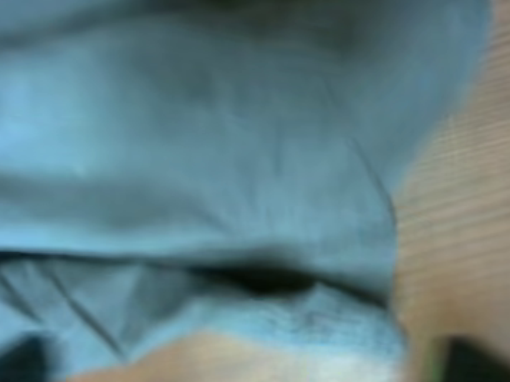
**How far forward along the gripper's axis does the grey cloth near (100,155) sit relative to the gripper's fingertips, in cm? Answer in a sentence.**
The grey cloth near (100,155) lies ahead of the gripper tips, along the gripper axis, by 12.0 centimetres.

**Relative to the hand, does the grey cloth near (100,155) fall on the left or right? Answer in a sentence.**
The lateral correction needed for the grey cloth near (100,155) is to the left.

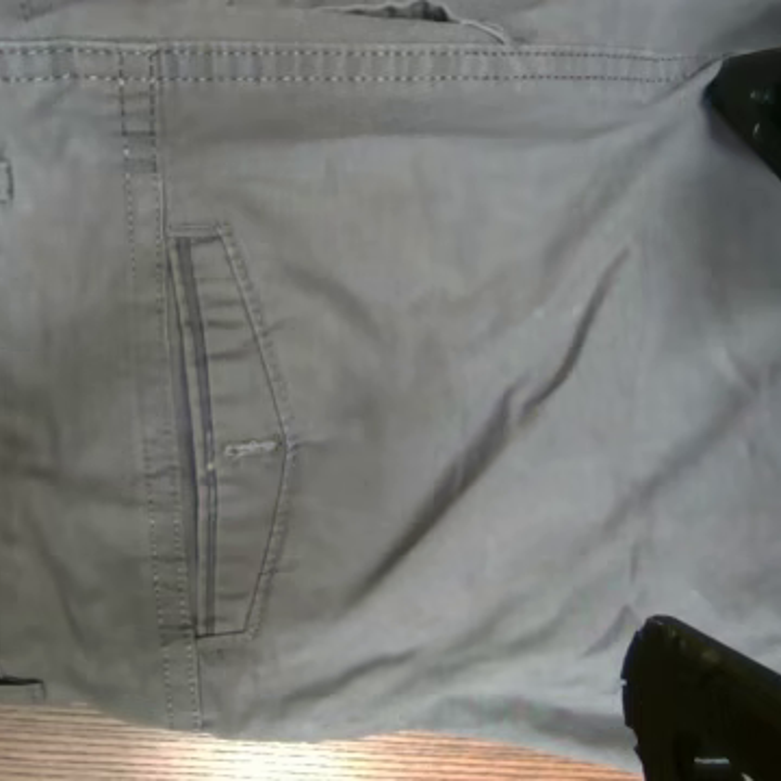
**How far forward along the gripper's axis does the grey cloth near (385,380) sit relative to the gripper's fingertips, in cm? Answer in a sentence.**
The grey cloth near (385,380) lies ahead of the gripper tips, along the gripper axis, by 15.4 centimetres.

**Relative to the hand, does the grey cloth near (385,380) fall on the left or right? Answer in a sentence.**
The lateral correction needed for the grey cloth near (385,380) is to the right.

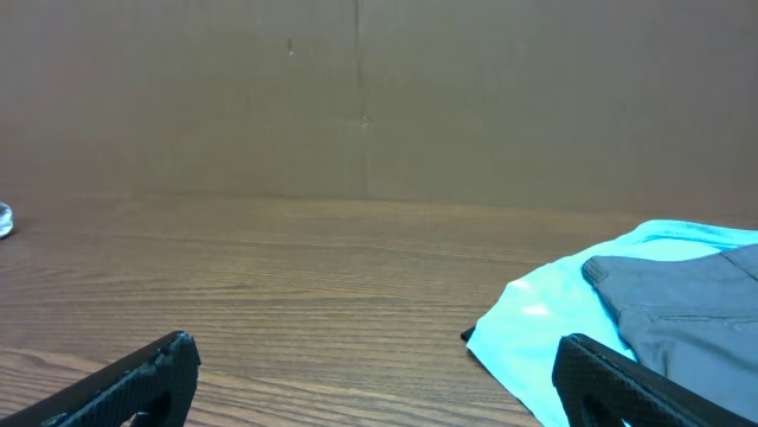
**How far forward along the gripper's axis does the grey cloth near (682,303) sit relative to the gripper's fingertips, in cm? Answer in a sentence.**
The grey cloth near (682,303) lies ahead of the gripper tips, along the gripper axis, by 21.0 centimetres.

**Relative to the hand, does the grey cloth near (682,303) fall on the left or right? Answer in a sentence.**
The lateral correction needed for the grey cloth near (682,303) is to the right.

